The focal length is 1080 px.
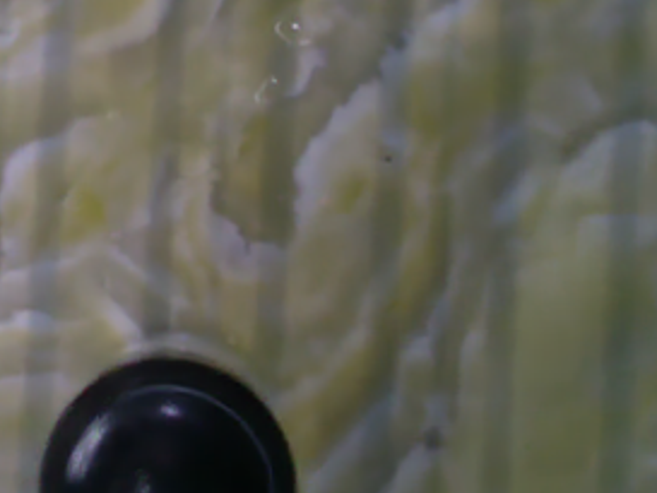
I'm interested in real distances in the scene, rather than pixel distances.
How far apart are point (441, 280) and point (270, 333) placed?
62 millimetres

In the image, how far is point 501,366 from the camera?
15.37 inches

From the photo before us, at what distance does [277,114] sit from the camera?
15.06 inches

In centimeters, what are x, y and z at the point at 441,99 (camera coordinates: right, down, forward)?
(3.9, -5.2, 38.9)

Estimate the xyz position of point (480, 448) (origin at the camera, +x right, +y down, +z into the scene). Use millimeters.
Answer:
(52, 70, 389)

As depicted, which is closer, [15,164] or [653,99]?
[15,164]

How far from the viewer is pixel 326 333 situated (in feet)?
1.260

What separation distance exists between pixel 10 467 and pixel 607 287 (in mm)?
217

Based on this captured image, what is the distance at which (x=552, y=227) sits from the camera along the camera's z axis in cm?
39.2

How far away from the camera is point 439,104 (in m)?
0.389

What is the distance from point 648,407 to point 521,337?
0.161 feet

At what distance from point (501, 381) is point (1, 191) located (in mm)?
187

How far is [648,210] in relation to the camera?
1.299ft

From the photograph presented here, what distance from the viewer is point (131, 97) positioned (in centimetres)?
37.7

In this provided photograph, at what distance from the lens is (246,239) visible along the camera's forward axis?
38.1 centimetres
